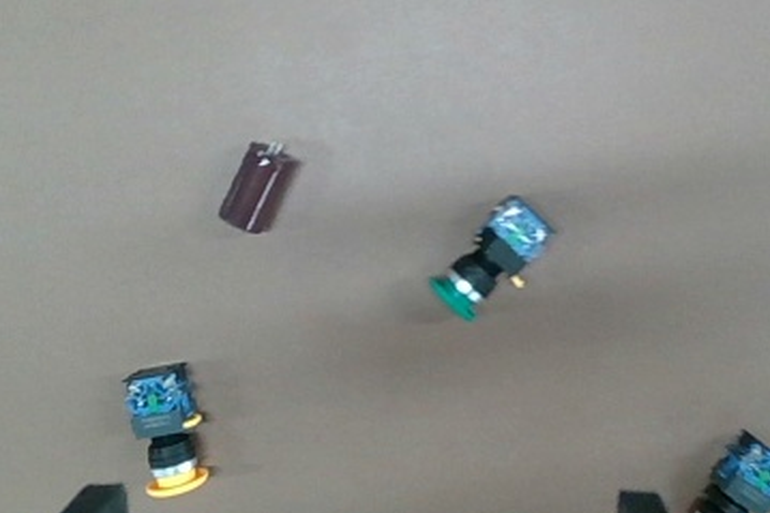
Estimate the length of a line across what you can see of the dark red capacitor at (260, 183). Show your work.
True size ≈ 5.7 cm
Edge pixels: (240, 229), (278, 145)
Size in the image = √((278 - 240)² + (229 - 145)²) = 92 px
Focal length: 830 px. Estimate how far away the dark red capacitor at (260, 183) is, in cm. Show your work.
Distance = focal length × true size / size in the image = 830 × 5.7 / 92 = 51.4 cm
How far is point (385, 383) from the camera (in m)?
0.544
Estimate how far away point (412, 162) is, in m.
0.529
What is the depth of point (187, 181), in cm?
53.2
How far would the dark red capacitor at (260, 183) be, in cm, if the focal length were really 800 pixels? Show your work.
Distance = focal length × true size / size in the image = 800 × 5.7 / 92 = 49.6 cm
